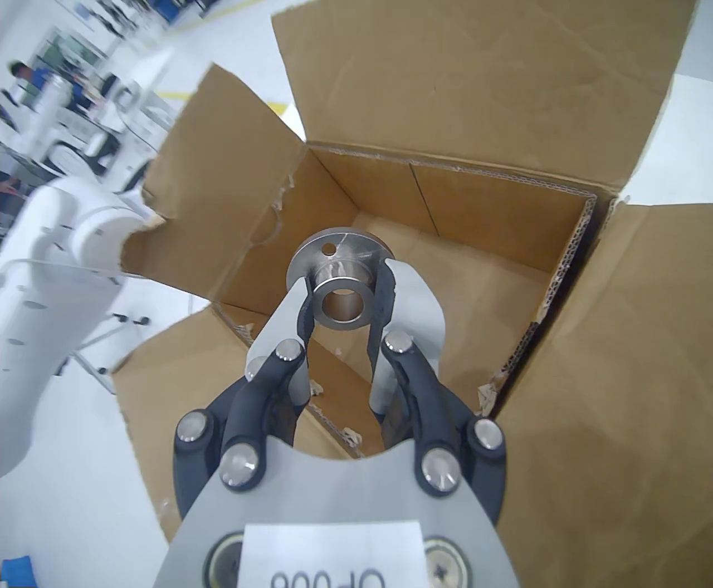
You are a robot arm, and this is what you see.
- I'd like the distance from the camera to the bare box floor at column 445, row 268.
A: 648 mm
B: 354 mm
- B: 354 mm
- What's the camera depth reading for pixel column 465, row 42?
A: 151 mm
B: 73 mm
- A: 151 mm
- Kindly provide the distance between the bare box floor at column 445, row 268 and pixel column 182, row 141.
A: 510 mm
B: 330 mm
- B: 330 mm
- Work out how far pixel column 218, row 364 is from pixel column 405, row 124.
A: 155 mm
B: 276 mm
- B: 276 mm
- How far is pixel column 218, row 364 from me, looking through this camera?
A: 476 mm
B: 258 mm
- B: 258 mm
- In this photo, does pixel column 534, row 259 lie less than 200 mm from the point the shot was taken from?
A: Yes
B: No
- B: No
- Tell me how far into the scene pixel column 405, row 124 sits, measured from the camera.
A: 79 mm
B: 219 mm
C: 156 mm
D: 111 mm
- B: 219 mm
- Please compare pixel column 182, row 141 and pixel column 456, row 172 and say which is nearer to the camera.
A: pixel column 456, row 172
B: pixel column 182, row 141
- A: pixel column 456, row 172
